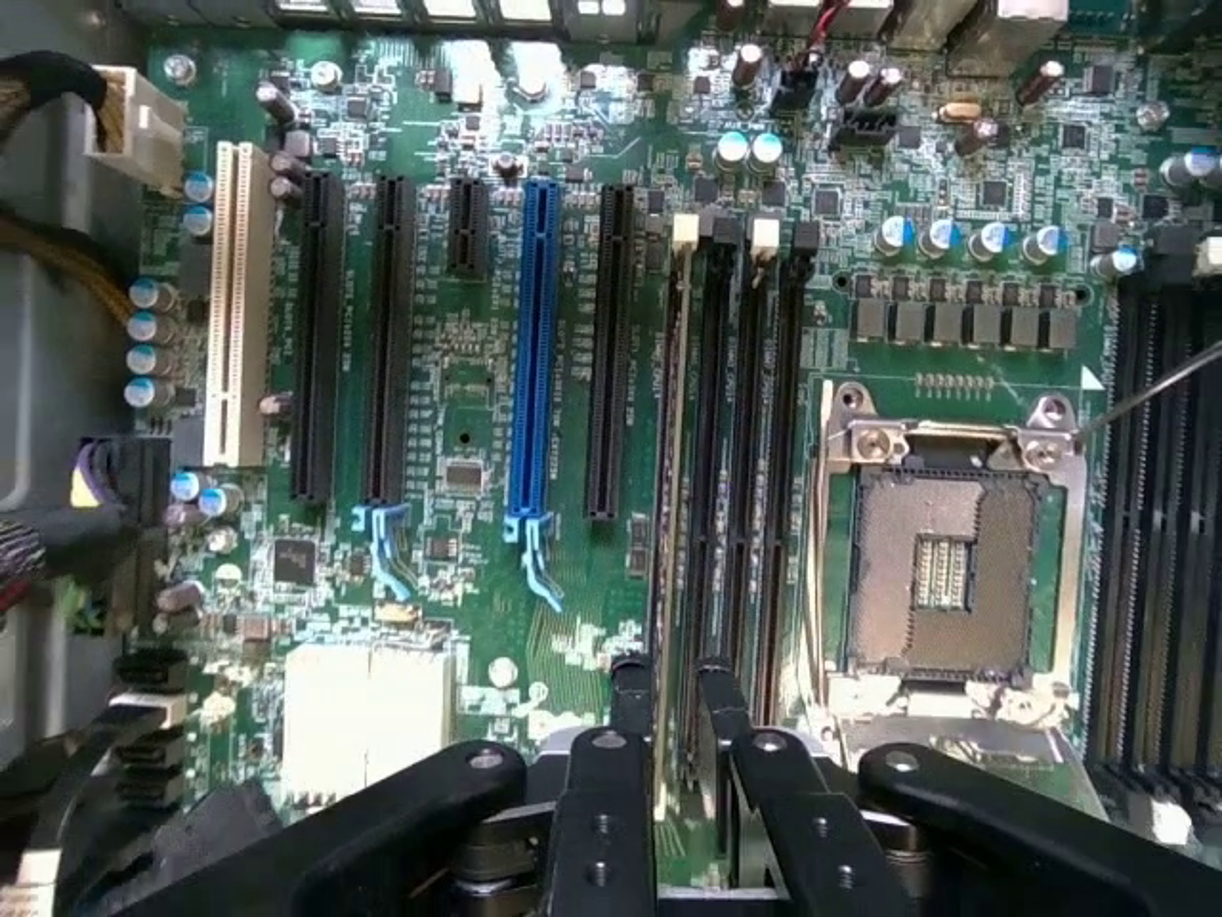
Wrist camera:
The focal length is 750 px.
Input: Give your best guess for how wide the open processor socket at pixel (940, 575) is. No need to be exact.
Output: 74mm
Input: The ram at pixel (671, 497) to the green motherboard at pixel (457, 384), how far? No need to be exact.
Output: 68mm
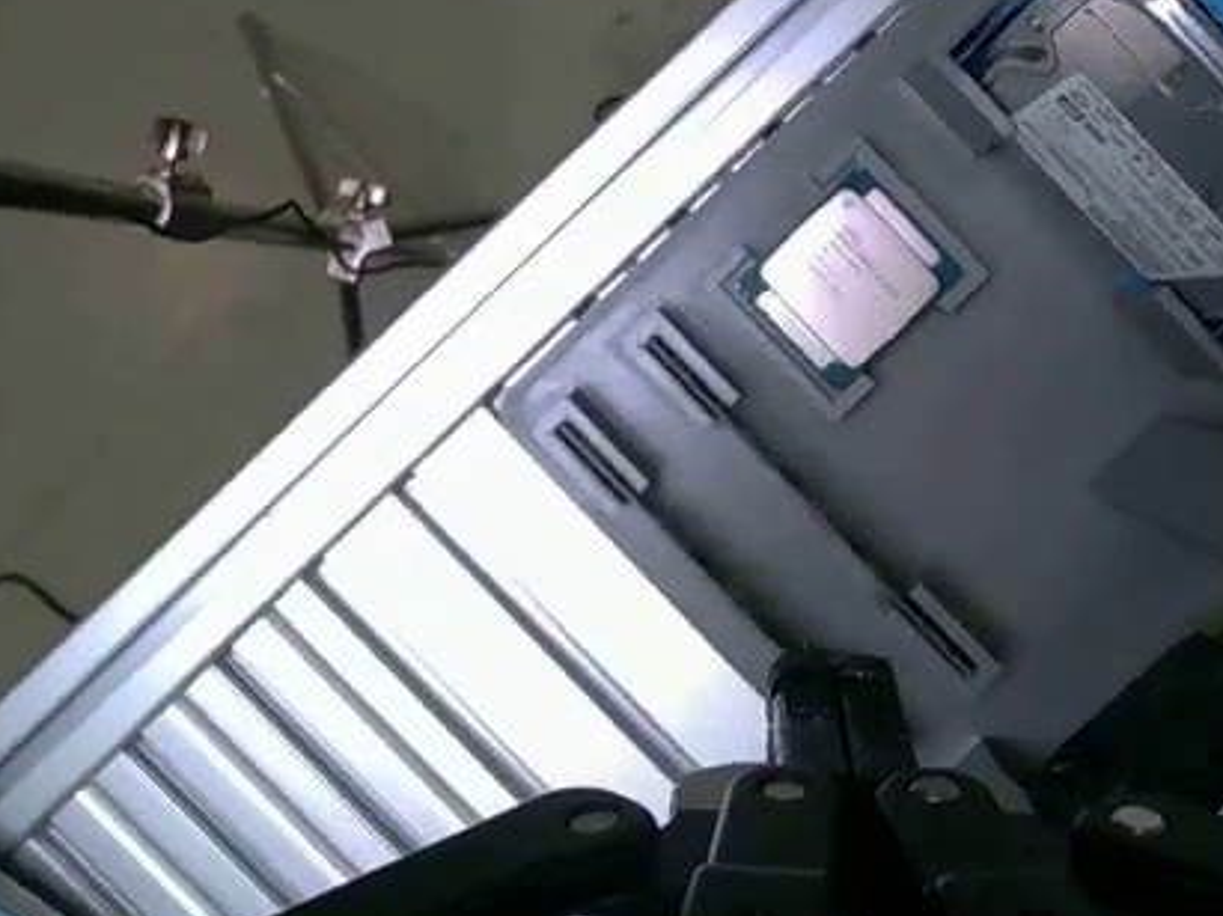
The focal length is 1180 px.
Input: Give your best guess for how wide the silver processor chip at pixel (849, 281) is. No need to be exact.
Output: 50mm
